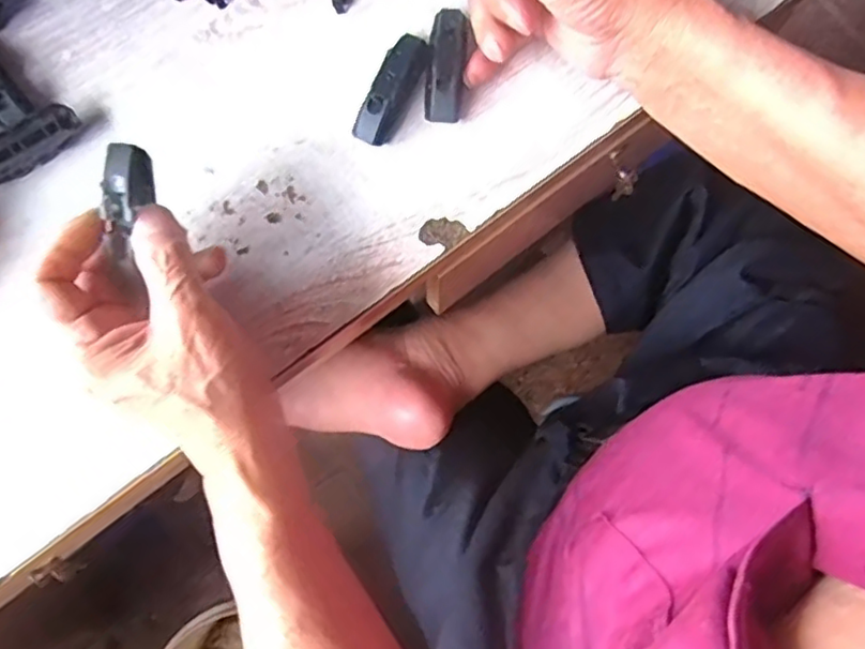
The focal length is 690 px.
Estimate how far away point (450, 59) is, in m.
0.394
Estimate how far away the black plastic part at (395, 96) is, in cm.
40.1
